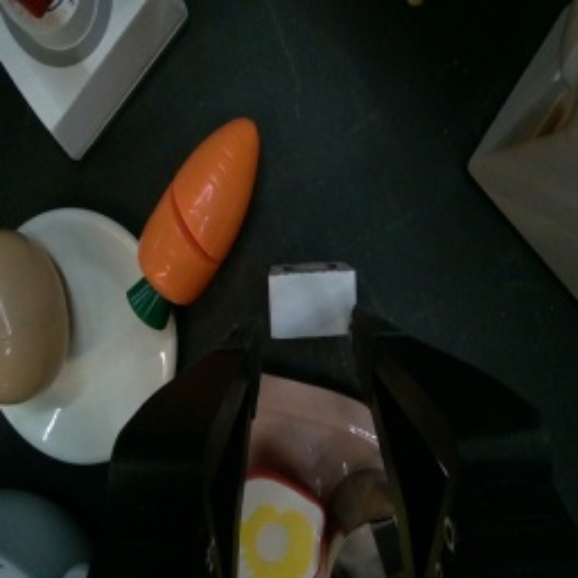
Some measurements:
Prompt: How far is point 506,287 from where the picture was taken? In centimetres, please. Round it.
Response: Looks like 20 cm.

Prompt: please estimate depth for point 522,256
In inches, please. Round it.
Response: Estimated at 8 in.

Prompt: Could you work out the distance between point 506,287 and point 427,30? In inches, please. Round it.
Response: Approximately 5 in.

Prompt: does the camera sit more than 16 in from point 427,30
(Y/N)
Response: N

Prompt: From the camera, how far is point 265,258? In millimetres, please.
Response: About 196 mm from the camera.

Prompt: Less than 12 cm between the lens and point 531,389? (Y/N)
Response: N

